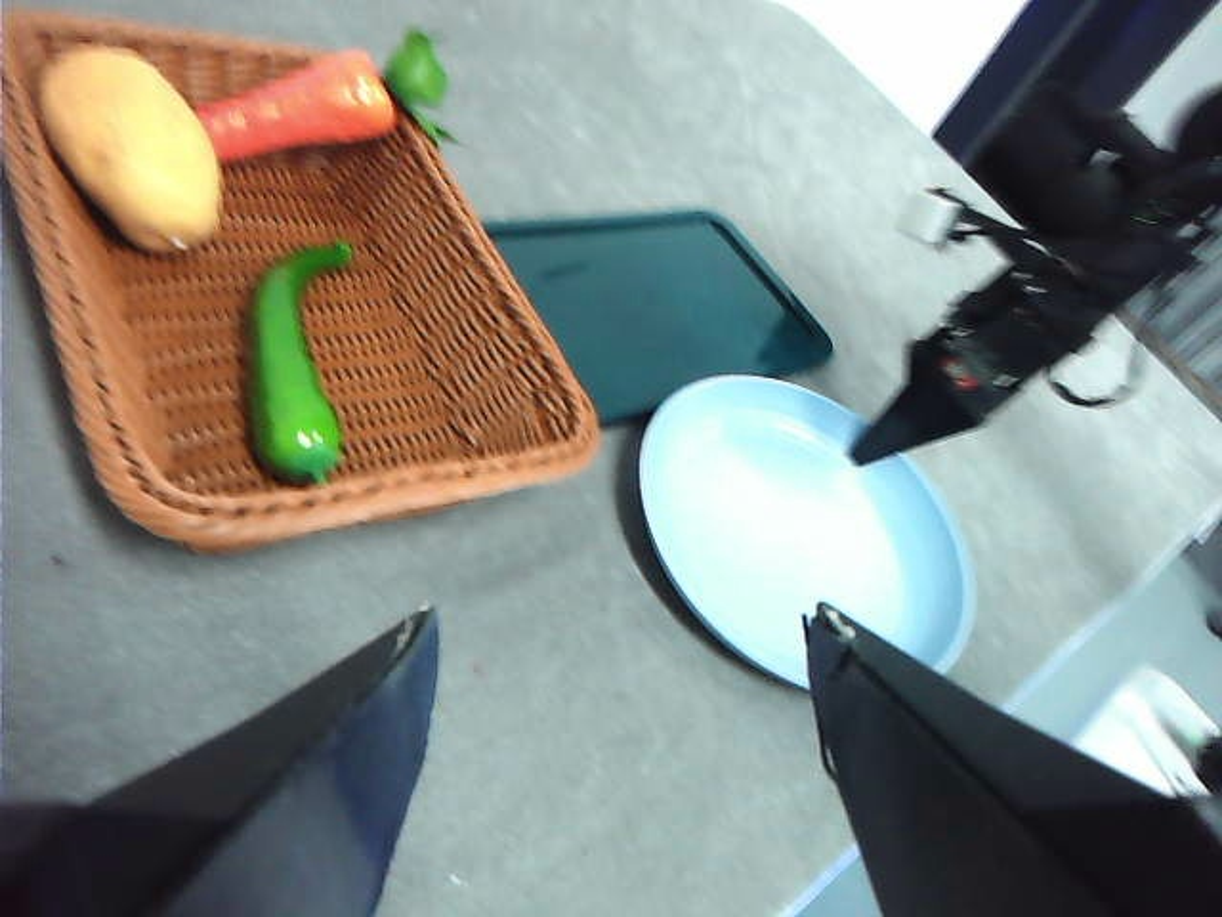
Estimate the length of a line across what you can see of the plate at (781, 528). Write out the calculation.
True span ~ 20.3 cm
Edges: (653, 415), (950, 665)
Span in the image = sqrt((950 - 653)**2 + (665 - 415)**2) = 388 px
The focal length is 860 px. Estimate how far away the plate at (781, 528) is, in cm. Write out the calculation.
Depth = focal length * true span / span in the image = 860 * 20.3 / 388 = 45.0 cm
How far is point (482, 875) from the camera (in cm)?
30.9
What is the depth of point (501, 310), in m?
0.417
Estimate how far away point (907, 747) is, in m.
0.097
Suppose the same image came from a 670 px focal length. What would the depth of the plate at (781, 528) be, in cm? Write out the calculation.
Depth = focal length * true span / span in the image = 670 * 20.3 / 388 = 35.1 cm
